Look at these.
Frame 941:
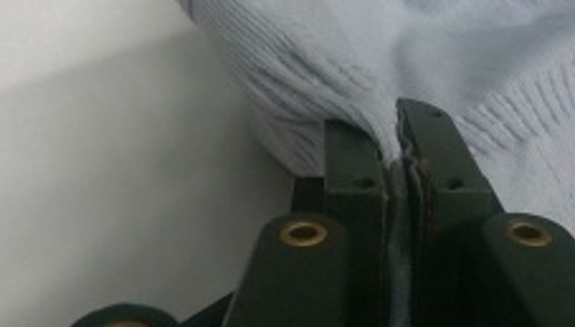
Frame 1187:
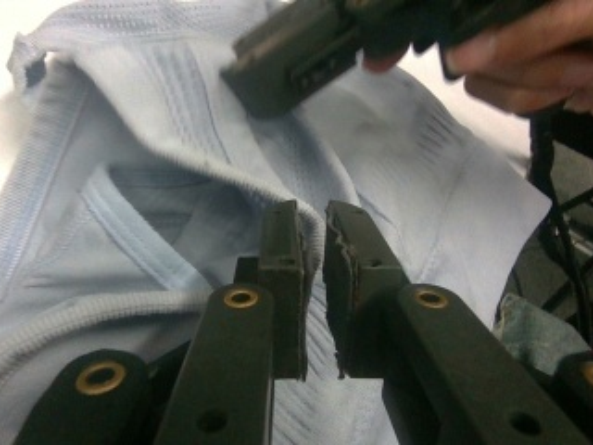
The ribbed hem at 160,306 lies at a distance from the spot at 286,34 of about 103 mm.
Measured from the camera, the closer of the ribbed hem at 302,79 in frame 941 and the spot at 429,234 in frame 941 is the spot at 429,234 in frame 941.
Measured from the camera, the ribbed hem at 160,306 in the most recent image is 110 mm away.
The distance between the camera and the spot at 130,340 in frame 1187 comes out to 110 mm.
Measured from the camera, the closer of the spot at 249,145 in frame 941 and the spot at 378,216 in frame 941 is the spot at 378,216 in frame 941.
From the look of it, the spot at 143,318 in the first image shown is 63 mm from the camera.
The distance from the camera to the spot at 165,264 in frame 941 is 162 mm.
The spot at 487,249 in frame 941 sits 68 mm from the camera.
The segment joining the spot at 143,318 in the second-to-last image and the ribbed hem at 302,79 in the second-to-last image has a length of 56 mm.
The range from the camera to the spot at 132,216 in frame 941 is 166 mm.
